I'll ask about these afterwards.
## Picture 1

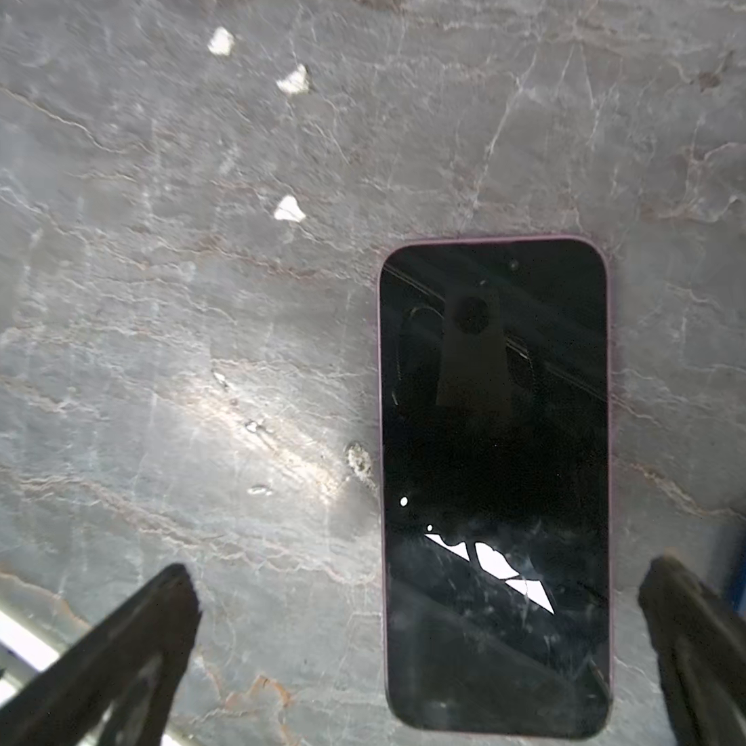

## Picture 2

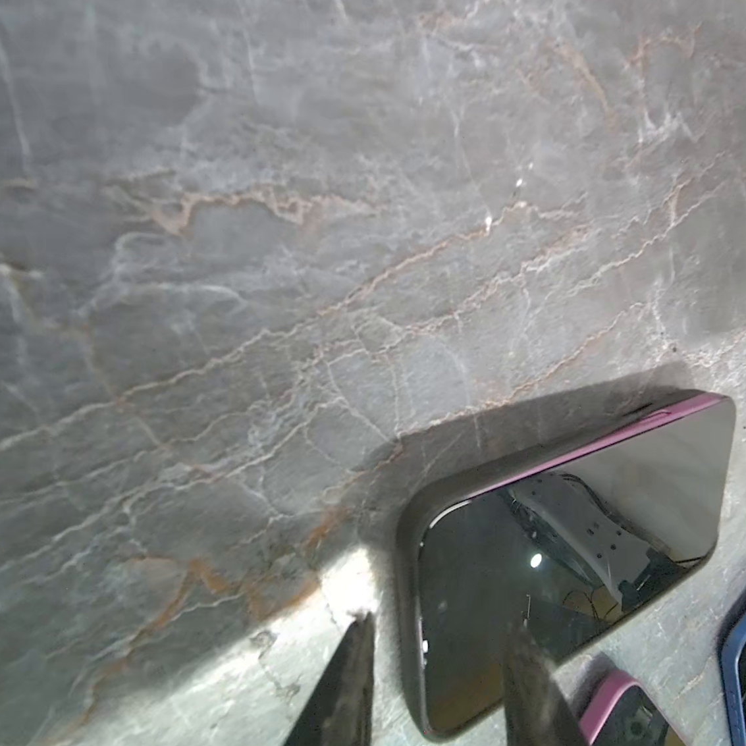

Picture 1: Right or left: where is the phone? right
